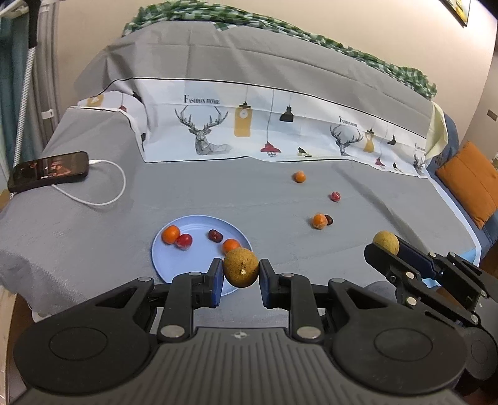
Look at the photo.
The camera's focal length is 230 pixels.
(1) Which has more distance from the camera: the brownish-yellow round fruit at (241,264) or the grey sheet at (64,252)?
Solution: grey sheet
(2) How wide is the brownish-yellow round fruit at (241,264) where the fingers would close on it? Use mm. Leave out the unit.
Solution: 20
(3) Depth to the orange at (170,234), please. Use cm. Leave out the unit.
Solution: 43.4
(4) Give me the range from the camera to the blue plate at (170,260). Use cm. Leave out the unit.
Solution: 42.0
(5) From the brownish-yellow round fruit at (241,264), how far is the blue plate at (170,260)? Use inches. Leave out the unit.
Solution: 12.9
